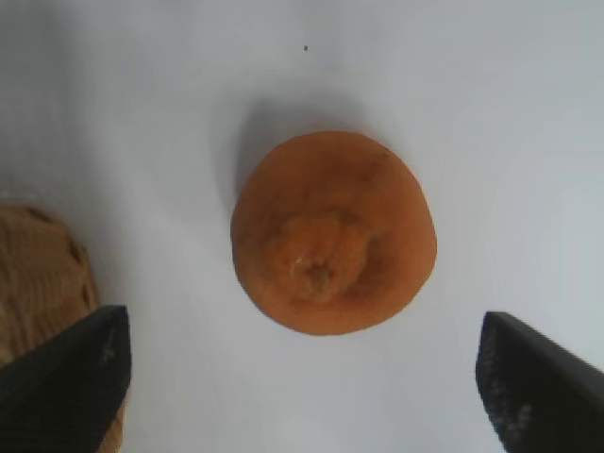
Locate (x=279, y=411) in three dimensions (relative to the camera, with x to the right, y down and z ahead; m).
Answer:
(-0.013, 0.101, 0.255)

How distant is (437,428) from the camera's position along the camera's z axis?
24.7 centimetres

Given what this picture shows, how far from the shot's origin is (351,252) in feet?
0.567

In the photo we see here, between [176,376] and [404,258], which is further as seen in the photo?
[176,376]

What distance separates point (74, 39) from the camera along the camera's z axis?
0.225 metres

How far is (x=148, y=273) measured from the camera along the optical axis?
0.247m

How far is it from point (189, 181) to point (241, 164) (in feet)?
0.089

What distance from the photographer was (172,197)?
0.237 metres

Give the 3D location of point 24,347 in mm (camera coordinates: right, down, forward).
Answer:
(-102, 47, 179)

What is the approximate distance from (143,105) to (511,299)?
0.633 feet

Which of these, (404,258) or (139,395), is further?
(139,395)

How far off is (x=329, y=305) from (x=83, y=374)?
9.8cm

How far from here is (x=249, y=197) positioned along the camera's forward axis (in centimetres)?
19.8

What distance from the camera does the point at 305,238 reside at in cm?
17.2

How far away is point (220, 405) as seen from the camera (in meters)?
0.258

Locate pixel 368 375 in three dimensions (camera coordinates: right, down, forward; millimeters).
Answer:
(31, 79, 245)

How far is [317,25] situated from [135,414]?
8.56 inches

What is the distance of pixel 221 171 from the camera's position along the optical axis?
23.1cm

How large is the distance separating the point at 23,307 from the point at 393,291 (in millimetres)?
138
